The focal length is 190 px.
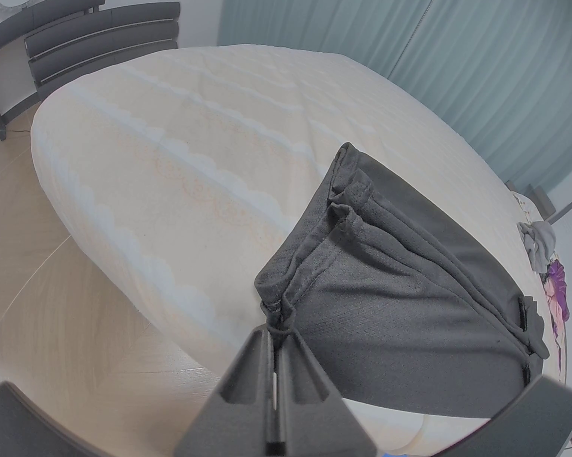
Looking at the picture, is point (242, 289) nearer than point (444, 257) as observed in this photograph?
Yes

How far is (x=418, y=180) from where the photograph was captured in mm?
243

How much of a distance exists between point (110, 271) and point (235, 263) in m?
0.090

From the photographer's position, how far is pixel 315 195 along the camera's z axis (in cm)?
15.0

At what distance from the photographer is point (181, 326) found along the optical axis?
9.3cm

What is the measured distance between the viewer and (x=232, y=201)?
125mm

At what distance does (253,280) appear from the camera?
10.4 centimetres

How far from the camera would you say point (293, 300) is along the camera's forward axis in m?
0.107

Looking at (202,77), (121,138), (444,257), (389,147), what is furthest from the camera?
(389,147)

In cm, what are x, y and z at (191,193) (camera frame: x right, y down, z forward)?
(-6.2, -2.3, 11.8)

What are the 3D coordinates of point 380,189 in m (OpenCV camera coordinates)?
(0.088, -0.036, 0.168)

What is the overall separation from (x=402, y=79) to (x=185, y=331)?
1.754 meters

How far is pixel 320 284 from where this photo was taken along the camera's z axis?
0.382 ft

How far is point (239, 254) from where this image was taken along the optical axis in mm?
109

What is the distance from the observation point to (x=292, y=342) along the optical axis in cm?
7.2

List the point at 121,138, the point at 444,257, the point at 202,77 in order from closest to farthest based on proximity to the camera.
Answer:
the point at 121,138
the point at 444,257
the point at 202,77

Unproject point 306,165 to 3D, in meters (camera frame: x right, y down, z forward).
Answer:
(0.019, -0.056, 0.168)

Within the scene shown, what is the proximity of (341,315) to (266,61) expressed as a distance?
1.599 feet

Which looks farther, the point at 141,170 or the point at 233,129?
the point at 233,129

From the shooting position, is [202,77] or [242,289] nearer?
[242,289]

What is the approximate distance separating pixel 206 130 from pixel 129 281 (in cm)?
13.8

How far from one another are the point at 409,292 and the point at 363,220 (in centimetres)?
6.6

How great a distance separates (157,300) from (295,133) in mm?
192
